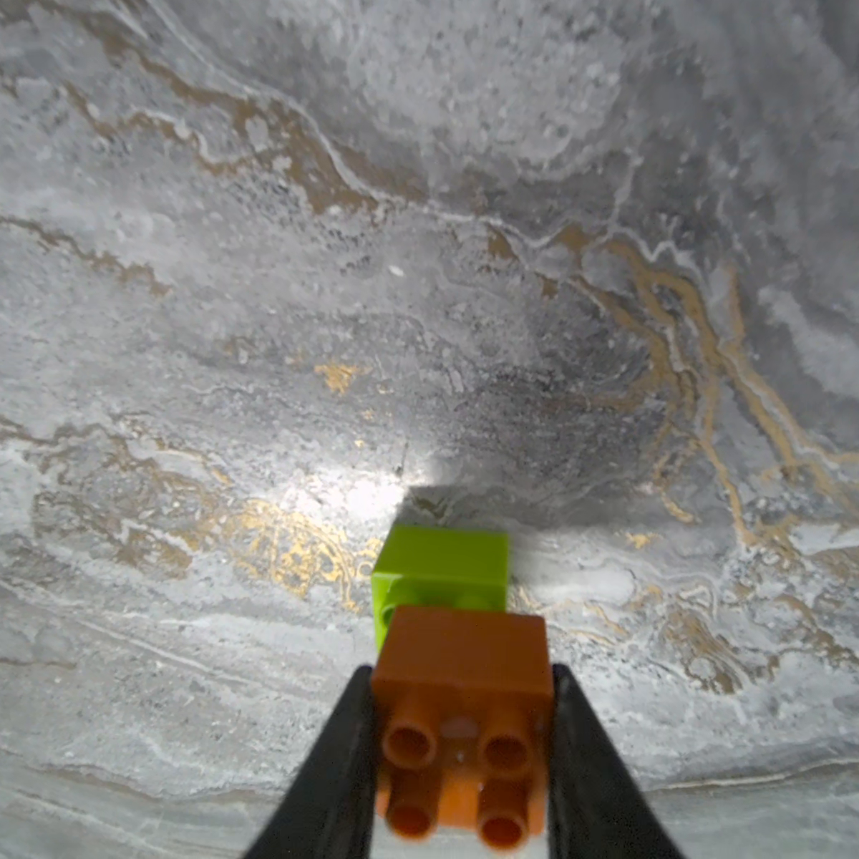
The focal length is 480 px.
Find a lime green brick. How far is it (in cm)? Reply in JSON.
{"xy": [442, 566], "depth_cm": 11.2}
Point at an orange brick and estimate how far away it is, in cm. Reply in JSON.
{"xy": [462, 654], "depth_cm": 8.7}
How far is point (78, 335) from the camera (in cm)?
12.1
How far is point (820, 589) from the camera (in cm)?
11.9
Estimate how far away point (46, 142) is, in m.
0.11
